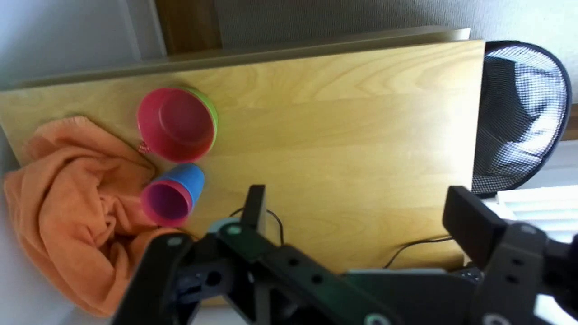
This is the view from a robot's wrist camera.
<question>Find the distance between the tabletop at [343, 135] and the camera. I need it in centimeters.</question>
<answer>approximately 54 cm</answer>
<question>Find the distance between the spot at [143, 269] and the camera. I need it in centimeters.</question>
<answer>approximately 9 cm</answer>
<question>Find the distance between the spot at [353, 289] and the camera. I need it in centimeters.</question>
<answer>approximately 8 cm</answer>
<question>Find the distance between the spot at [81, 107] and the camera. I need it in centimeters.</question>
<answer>approximately 56 cm</answer>
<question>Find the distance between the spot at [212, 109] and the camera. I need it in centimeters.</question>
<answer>approximately 51 cm</answer>
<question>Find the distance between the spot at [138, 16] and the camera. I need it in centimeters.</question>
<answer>approximately 114 cm</answer>
